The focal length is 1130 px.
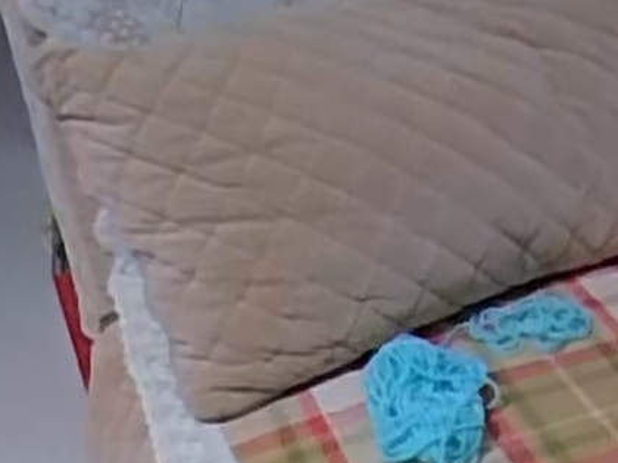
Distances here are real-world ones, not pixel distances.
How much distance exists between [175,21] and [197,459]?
0.389m

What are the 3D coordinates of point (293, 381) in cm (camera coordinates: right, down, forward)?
(-1.0, 10.5, 79.4)

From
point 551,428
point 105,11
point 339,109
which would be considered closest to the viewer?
point 551,428

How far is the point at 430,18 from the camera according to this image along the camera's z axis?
90.8cm

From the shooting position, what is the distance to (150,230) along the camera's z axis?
78.4 centimetres

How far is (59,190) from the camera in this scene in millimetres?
974

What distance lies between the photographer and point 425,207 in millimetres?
824

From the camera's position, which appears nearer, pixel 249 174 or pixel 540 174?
pixel 249 174

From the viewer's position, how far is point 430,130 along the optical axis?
2.764 feet

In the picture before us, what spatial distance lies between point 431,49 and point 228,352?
0.949 feet

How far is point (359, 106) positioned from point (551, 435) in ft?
0.892

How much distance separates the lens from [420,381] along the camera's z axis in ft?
2.451

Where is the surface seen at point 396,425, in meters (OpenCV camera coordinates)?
(0.055, 0.124, 0.715)

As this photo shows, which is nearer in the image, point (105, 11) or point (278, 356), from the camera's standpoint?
point (278, 356)

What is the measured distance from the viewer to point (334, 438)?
752 mm

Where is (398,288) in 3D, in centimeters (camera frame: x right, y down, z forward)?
(6.3, 4.1, 80.6)

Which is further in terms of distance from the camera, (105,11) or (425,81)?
(105,11)

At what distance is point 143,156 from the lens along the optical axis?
778 millimetres

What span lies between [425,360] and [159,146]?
23.0cm

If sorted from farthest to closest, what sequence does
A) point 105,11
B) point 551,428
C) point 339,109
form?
point 105,11, point 339,109, point 551,428

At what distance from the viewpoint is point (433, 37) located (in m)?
0.890

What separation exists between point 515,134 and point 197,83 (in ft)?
0.814

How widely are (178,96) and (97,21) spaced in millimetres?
194
